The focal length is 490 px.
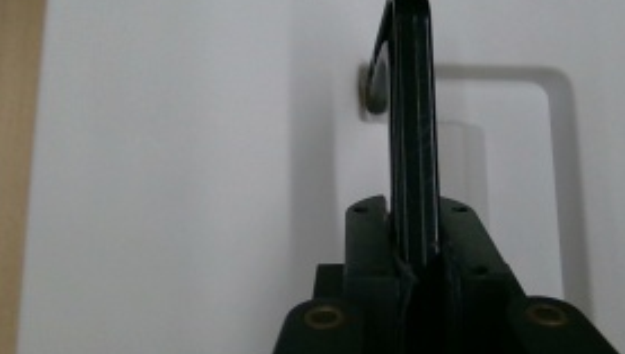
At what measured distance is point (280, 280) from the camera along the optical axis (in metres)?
0.27

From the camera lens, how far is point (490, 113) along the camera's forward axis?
27.8 cm

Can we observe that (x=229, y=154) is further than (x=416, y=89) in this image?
Yes

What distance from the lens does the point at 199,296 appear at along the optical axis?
0.27 metres

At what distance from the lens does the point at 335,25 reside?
29.2 cm

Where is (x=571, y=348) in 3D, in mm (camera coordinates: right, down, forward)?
(33, 22, 59)

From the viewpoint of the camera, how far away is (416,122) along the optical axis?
0.09 m

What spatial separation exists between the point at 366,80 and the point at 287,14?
0.06 m

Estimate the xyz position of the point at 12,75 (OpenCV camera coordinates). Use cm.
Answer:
(-16.5, -5.6, 29.3)

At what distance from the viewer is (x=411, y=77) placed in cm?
9.3

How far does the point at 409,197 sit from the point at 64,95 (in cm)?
25.9

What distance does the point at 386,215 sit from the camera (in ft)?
0.35

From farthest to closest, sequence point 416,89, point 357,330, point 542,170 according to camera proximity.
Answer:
point 542,170 → point 416,89 → point 357,330

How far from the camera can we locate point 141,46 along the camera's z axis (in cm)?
29.3

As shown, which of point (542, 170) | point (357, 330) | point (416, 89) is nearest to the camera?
point (357, 330)

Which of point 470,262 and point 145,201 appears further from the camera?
point 145,201

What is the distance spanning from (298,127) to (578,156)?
6.43 inches

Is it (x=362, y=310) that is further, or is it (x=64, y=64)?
(x=64, y=64)

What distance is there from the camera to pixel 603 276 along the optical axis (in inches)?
10.23

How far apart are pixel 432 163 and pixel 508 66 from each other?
226 mm

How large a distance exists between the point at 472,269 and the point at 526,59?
0.25 metres

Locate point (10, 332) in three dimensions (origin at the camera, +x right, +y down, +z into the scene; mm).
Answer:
(-157, 82, 269)

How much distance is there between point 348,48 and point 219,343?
0.589 ft
